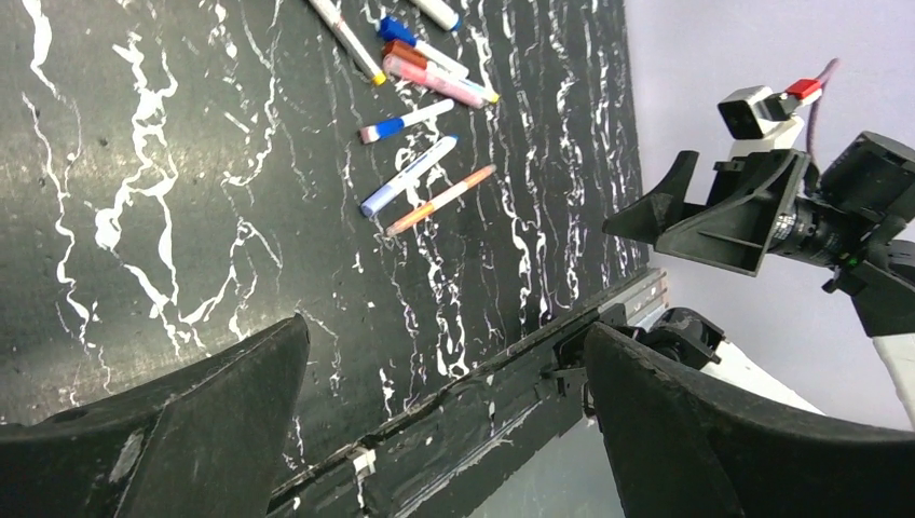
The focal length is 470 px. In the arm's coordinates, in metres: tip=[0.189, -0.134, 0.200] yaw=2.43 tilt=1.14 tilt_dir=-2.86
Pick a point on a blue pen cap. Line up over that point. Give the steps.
Blue pen cap: pixel (392, 31)
Where the gripper would land: (202, 293)
Gap right in the picture ~ 0.139 m
Gap up in the picture ~ 0.202 m
Picture right, in the arm's axes = (cos(yaw), sin(yaw)) = (cos(2.43), sin(2.43)) = (-0.757, 0.653)
Picture up, in the arm's axes = (-sin(yaw), cos(yaw)) = (-0.653, -0.757)
Move = gap right * picture right + gap up * picture up = 0.139 * (-0.757, 0.653) + 0.202 * (-0.653, -0.757) = (-0.237, -0.062) m
Target = tip + move = (0.189, -0.134) + (-0.237, -0.062) = (-0.048, -0.196) m
Distance to move = sqrt((-0.237)**2 + (-0.062)**2) = 0.245 m
Lined up already (within 0.02 m)? 0.245 >= 0.02, so no
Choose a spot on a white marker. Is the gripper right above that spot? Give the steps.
White marker: pixel (401, 180)
Where the gripper would land: (202, 293)
Gap right in the picture ~ 0.150 m
Gap up in the picture ~ 0.085 m
Picture right, in the arm's axes = (cos(yaw), sin(yaw)) = (cos(2.43), sin(2.43)) = (-0.757, 0.653)
Picture up, in the arm's axes = (-sin(yaw), cos(yaw)) = (-0.653, -0.757)
Move = gap right * picture right + gap up * picture up = 0.150 * (-0.757, 0.653) + 0.085 * (-0.653, -0.757) = (-0.169, 0.034) m
Target = tip + move = (0.189, -0.134) + (-0.169, 0.034) = (0.020, -0.100) m
Distance to move = sqrt((-0.169)**2 + 0.034**2) = 0.172 m
Lined up (within 0.02 m)? 0.172 >= 0.02, so no
